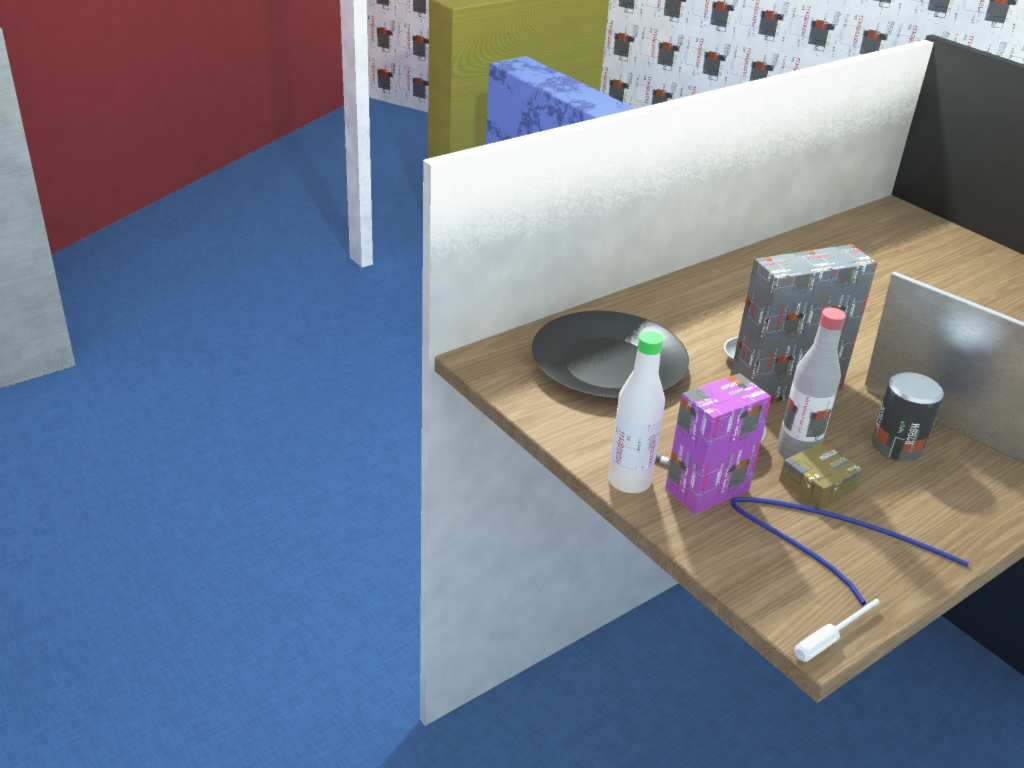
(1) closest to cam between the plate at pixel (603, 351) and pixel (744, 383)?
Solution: pixel (744, 383)
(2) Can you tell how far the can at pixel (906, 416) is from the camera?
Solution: roughly 1.49 metres
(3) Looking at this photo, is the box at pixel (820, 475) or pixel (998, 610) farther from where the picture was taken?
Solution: pixel (998, 610)
